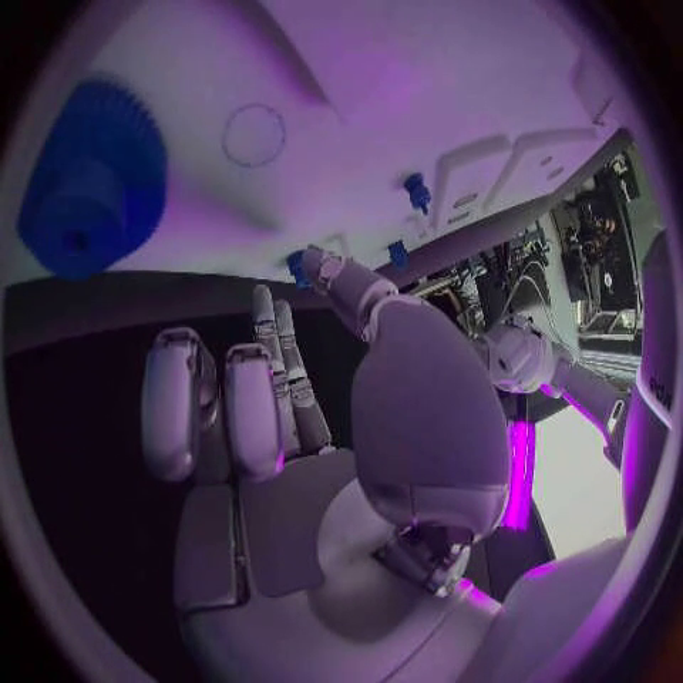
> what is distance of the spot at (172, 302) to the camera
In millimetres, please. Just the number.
137
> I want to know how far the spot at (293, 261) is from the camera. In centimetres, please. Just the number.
15
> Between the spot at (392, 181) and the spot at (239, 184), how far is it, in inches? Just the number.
4
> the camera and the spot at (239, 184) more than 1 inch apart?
yes
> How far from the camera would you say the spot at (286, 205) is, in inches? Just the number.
4
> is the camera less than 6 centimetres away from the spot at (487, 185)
no
